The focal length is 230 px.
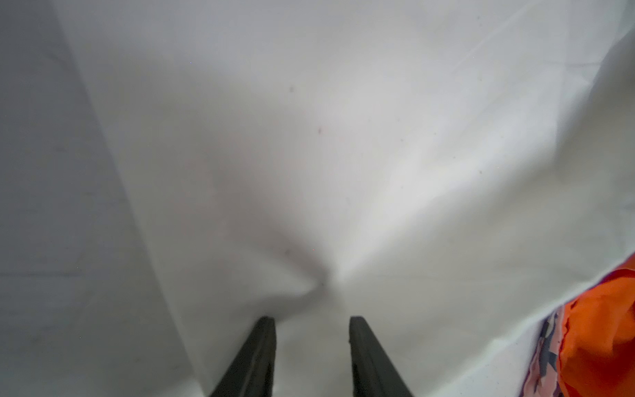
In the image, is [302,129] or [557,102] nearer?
[302,129]

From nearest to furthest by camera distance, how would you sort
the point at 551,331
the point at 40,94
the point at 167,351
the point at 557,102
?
the point at 40,94, the point at 167,351, the point at 557,102, the point at 551,331

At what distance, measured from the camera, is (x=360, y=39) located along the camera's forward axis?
0.09 metres

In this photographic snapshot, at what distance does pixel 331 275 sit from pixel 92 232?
8.6cm

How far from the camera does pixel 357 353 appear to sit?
0.271 feet

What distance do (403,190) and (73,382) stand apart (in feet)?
0.45

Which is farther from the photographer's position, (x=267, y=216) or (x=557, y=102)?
(x=557, y=102)

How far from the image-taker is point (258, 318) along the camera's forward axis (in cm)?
9.5

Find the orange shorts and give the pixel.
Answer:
[609,333]

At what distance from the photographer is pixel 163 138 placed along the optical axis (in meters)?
0.07

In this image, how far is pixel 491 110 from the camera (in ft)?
0.42

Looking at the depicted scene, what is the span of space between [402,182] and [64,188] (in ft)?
0.39

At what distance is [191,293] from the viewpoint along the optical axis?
0.08 m

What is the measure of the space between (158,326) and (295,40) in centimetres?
10.3

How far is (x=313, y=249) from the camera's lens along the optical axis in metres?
0.10

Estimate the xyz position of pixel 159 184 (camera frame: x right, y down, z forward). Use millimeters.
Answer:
(-50, -4, 72)

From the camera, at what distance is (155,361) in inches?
3.16

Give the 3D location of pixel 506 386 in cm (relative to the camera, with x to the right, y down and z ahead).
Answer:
(17.2, 16.1, 21.6)
